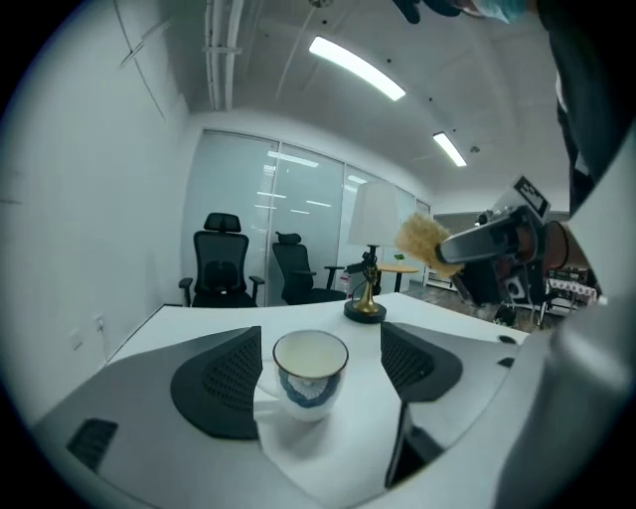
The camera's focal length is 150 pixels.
Question: Tell me which of the surface at (418, 227) and the surface at (329, 231) sits nearer to the lens.
Answer: The surface at (418, 227).

Question: distance camera the surface at (282, 130)
Answer: Roughly 1.81 meters.

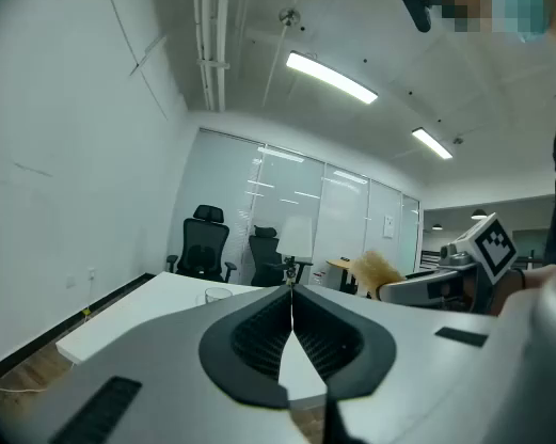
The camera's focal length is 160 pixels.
Question: Tell me which of the surface at (362, 153) and the surface at (280, 191) sits nearer to the lens.
Answer: The surface at (280, 191).

Question: distance camera the surface at (272, 197)
Answer: Roughly 2.45 meters.

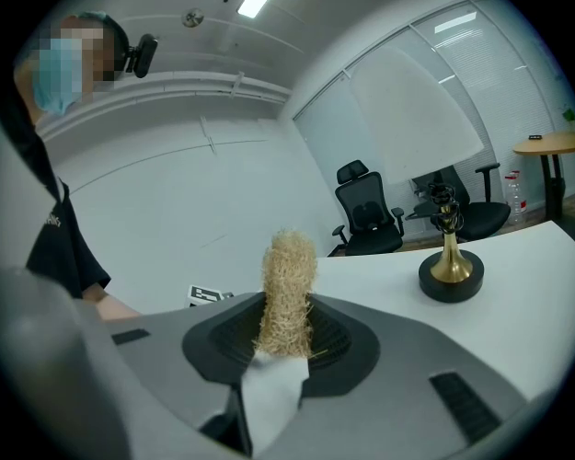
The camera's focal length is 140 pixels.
Question: Tell me which of the surface at (203, 177) and the surface at (320, 216) sits nearer to the lens.
Answer: The surface at (203, 177).

Question: distance camera the surface at (354, 204)
Answer: Roughly 1.43 meters.

